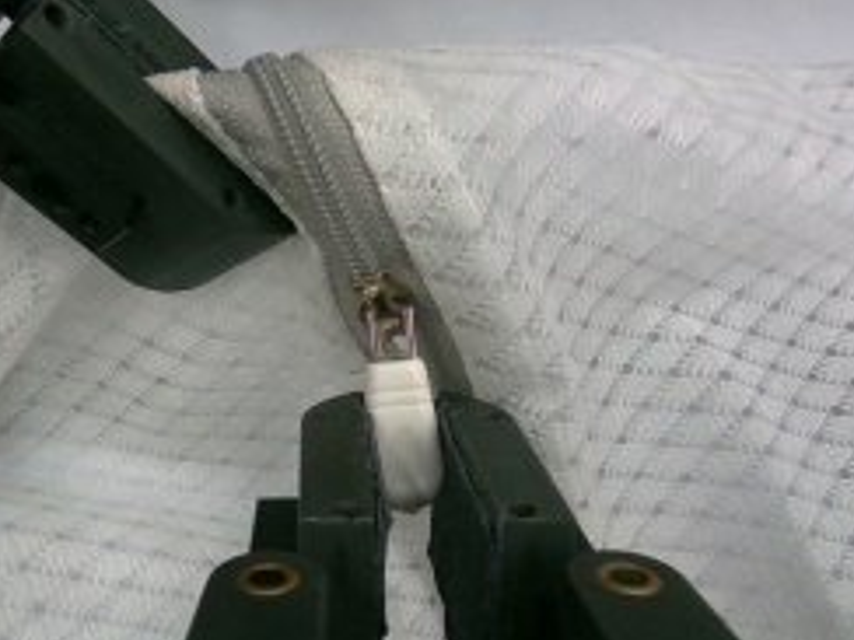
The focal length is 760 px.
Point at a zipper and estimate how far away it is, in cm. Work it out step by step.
Position in the image: (334, 197)
Opposite edges: (265, 57), (412, 355)
Span in pixels = sqrt((412 - 265)**2 + (355 - 57)**2) = 332 px
Real span ~ 4.1 cm
Distance = focal length * real span / span in pixels = 760 * 4.1 / 332 = 9.4 cm
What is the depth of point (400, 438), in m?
0.088
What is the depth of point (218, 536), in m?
0.134
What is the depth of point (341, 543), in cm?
7.2
